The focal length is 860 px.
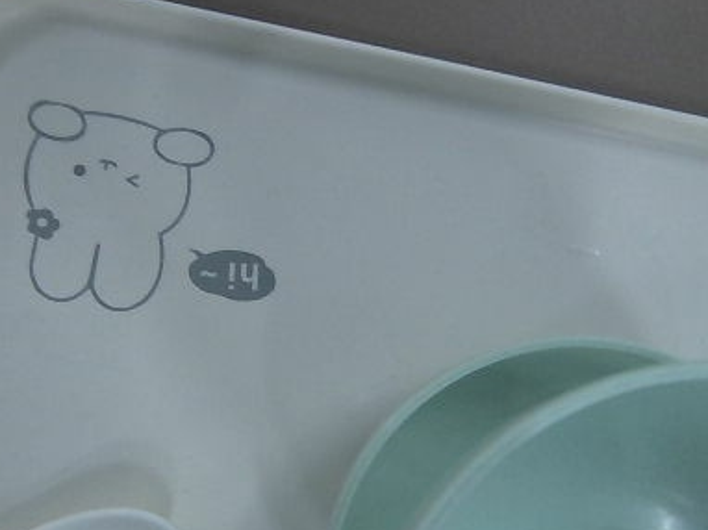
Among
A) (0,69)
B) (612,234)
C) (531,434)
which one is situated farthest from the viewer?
(612,234)

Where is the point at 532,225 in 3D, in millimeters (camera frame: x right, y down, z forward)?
(59, -13, 288)

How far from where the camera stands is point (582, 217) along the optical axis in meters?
0.290

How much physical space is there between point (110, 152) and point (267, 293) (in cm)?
6.8

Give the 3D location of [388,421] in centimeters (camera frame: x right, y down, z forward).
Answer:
(1.1, 5.2, 28.4)

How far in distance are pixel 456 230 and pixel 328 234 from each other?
0.042m

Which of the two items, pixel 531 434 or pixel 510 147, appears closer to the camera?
pixel 531 434

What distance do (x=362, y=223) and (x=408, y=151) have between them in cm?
2.8

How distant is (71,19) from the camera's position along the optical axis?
0.269m

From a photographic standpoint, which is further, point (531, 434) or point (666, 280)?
point (666, 280)

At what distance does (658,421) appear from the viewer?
0.196 meters

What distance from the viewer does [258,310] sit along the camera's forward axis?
0.280 m

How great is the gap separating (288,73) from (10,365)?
130mm

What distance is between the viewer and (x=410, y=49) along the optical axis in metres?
0.284

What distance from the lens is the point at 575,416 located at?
0.192 m

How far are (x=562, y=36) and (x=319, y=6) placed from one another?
0.080 metres

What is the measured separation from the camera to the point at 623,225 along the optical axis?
291mm

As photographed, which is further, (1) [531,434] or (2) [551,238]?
(2) [551,238]

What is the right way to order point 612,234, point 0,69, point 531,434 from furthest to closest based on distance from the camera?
1. point 612,234
2. point 0,69
3. point 531,434

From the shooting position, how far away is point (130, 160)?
27.4 cm

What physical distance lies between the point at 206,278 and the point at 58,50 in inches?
3.40

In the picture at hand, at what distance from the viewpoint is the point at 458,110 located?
0.933ft

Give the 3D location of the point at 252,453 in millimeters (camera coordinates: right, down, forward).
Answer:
(-33, 62, 281)
